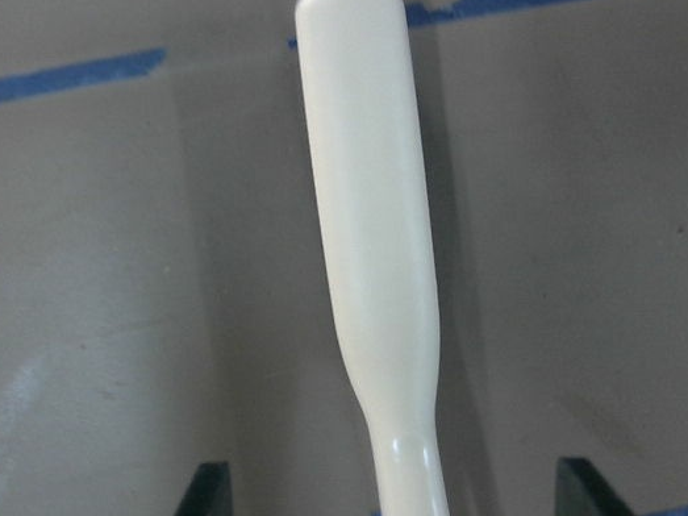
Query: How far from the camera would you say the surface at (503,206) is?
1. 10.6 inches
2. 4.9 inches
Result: 1.
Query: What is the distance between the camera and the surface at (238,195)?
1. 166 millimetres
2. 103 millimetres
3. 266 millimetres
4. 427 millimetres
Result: 3.
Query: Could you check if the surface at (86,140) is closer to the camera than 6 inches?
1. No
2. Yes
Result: 1.
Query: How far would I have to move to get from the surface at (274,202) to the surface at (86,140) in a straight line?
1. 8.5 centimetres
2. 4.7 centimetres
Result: 1.
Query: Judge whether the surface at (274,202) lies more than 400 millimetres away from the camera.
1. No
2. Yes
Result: 1.
